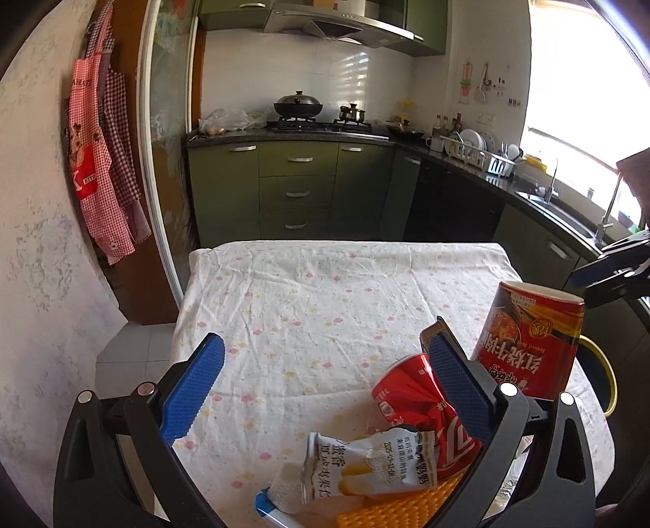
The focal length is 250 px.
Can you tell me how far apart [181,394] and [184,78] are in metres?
1.541

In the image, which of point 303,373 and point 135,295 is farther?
point 135,295

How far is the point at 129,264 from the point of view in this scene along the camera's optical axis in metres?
0.800

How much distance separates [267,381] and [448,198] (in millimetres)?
1216

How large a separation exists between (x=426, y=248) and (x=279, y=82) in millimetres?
1685

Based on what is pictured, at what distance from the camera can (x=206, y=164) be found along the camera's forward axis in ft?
3.844

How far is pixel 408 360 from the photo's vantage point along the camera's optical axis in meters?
0.184

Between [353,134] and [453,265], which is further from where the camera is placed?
[353,134]

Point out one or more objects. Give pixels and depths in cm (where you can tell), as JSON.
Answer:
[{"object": "yellow-rimmed bin", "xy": [605, 378]}, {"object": "white tablecloth", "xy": [309, 293], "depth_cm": 33.2}, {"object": "snack wrapper", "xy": [374, 467], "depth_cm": 12.0}]

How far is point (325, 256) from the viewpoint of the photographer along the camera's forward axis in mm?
371

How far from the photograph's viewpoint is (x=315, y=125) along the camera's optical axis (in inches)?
56.68

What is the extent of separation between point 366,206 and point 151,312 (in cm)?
142.6

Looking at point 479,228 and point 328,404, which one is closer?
point 328,404

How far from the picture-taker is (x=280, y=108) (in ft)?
4.282

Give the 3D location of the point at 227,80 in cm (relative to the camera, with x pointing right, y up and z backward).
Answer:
(-66.1, 129.9, -127.8)

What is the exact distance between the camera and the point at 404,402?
16.1cm

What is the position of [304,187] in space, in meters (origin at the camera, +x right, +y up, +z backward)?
(-0.107, 0.476, -1.433)

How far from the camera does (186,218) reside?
1212 mm
